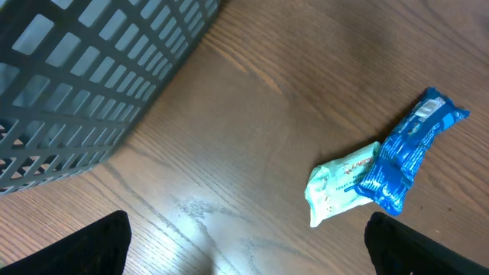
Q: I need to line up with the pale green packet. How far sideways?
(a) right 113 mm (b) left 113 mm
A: (a) right 113 mm
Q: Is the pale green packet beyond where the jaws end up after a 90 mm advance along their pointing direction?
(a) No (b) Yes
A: (b) Yes
